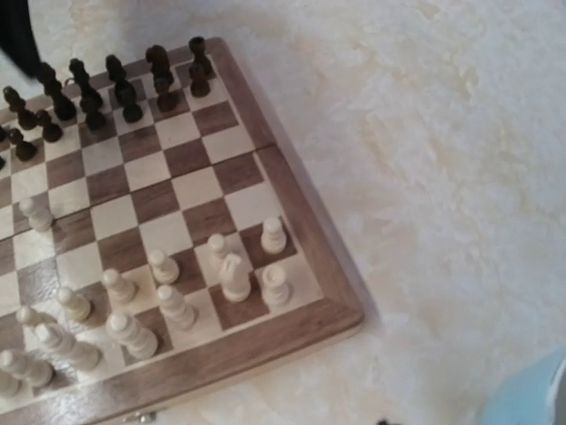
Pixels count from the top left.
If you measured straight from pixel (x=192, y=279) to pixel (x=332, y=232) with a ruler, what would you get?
They're about 105 mm apart.

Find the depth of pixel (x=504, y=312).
Pixel (x=504, y=312) sits about 286 mm away.

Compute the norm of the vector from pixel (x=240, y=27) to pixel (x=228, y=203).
Close to 233 mm.

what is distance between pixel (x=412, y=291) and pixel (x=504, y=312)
About 67 mm apart.

